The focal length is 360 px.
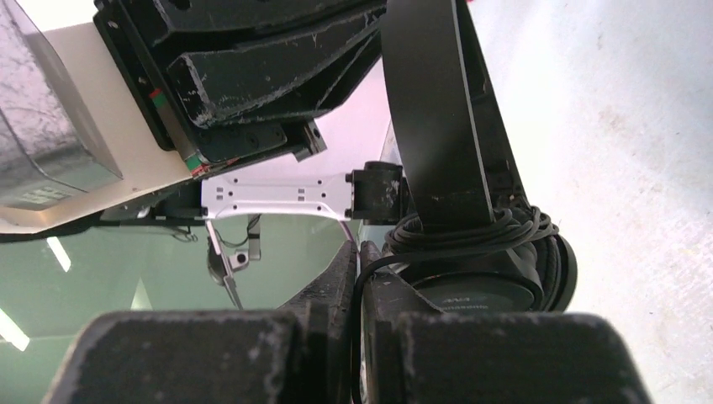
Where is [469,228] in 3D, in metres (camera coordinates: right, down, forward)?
(0.046, 0.011, 0.152)

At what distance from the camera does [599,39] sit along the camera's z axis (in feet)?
0.955

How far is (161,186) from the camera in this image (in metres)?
0.116

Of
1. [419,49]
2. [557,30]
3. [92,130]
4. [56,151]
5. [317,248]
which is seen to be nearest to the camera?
[56,151]

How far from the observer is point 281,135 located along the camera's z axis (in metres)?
0.156

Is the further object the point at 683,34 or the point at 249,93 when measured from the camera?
the point at 683,34

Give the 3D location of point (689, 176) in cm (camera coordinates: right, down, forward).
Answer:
(20.8, -1.7, 22.6)

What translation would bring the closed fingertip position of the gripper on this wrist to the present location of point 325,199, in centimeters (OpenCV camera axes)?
(-4.4, -2.3, 32.7)

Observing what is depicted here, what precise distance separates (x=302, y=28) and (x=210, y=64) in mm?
43

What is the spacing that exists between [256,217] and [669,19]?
0.827 metres

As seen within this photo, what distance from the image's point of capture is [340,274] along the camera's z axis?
0.102 meters

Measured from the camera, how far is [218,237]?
765 mm

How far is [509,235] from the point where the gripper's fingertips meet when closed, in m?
0.063

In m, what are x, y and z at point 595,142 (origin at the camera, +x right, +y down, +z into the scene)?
(0.194, -0.049, 0.294)

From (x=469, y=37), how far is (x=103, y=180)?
188 millimetres

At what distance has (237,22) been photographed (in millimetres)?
124

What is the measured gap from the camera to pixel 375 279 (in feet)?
0.325

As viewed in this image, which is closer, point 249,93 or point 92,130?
point 92,130

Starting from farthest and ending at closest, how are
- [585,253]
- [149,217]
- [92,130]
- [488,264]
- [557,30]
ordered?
[149,217] > [557,30] > [585,253] > [488,264] > [92,130]

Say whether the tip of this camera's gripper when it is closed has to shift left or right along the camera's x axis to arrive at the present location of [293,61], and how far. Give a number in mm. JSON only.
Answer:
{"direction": "left", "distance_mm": 24}

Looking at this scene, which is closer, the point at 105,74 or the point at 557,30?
the point at 105,74

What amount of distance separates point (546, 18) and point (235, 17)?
0.337 metres

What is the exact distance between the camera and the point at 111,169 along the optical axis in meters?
0.095

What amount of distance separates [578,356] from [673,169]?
0.279m

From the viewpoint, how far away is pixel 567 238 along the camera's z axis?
0.320m

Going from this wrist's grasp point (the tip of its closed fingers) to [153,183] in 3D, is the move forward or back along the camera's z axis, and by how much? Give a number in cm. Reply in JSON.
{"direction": "back", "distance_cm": 3.5}

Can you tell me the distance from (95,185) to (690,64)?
32.1 centimetres
